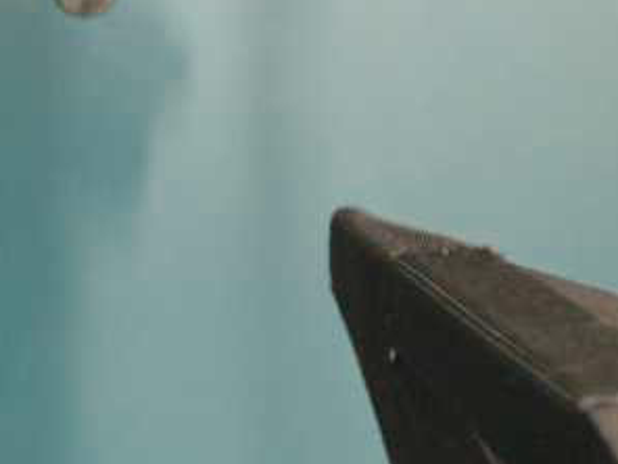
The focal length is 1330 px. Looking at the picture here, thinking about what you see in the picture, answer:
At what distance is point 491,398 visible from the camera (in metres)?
0.103

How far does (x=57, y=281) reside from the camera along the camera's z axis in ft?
0.915

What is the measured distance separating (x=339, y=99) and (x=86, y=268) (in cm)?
7.0

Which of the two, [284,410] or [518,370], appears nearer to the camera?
[518,370]

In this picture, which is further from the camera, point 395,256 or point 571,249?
point 571,249

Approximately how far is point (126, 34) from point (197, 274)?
58mm

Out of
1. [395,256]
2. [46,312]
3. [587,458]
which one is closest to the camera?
[587,458]

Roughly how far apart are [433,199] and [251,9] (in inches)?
2.38

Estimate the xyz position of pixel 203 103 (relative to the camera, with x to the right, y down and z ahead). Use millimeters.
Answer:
(-24, -29, 298)

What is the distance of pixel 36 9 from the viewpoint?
293 mm

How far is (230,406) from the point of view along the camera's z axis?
0.274 metres

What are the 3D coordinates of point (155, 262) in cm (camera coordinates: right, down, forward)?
(-3.3, 0.7, 28.5)

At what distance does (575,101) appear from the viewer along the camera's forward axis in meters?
0.316

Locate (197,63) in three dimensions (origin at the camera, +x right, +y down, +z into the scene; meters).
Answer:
(-0.025, -0.038, 0.301)

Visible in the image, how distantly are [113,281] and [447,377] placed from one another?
6.90 inches

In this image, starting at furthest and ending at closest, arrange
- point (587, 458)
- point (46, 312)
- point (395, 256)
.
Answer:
point (46, 312), point (395, 256), point (587, 458)

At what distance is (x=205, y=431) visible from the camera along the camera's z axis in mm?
272

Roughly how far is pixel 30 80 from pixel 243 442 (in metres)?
0.092

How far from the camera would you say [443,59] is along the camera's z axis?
313 millimetres

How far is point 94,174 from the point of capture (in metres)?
0.290

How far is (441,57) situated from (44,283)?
106mm

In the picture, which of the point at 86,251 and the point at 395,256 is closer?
the point at 395,256

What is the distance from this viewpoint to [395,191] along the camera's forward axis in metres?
0.299
